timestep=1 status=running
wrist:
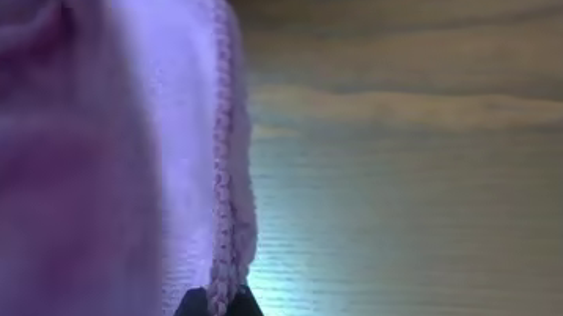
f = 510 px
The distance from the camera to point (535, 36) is 22.7 cm.
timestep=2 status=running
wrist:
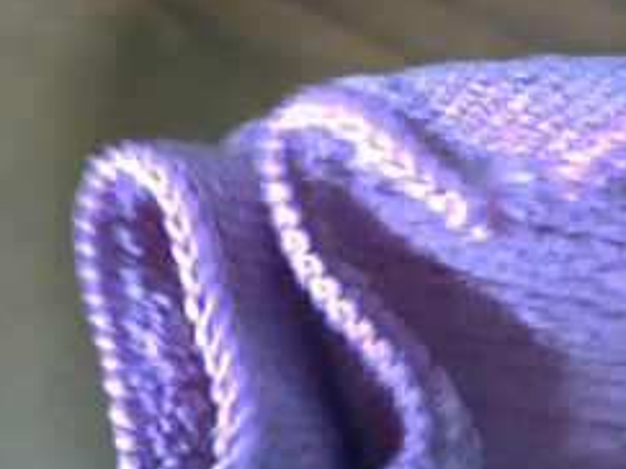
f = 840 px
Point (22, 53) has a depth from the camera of 22.2 cm.
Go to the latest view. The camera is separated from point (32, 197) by 20.5 cm.
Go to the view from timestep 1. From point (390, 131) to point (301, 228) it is 6.4 cm.
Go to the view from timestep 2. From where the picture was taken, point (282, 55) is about 18.9 cm away.
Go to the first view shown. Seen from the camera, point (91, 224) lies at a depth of 23.8 cm.
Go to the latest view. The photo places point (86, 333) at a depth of 18.5 cm.
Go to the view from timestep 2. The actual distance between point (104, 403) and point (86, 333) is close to 1.7 cm.
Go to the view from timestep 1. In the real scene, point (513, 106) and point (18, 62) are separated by 23.3 cm, point to point.
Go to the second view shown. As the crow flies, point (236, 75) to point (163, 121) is 2.0 cm.
